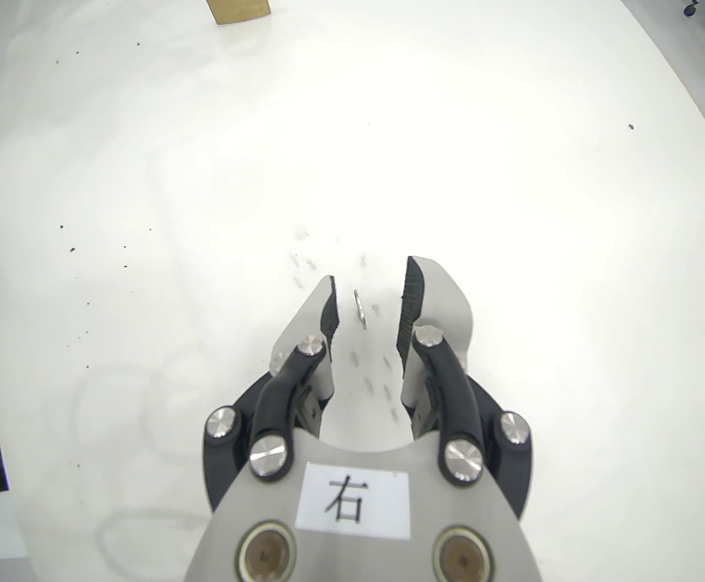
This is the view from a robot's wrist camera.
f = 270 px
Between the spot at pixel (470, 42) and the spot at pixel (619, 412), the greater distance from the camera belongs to the spot at pixel (470, 42).
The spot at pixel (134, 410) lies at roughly 147 mm from the camera.
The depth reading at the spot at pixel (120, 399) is 148 mm.
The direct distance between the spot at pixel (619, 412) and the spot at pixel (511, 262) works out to 106 mm.
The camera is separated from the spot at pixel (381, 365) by 147 mm.
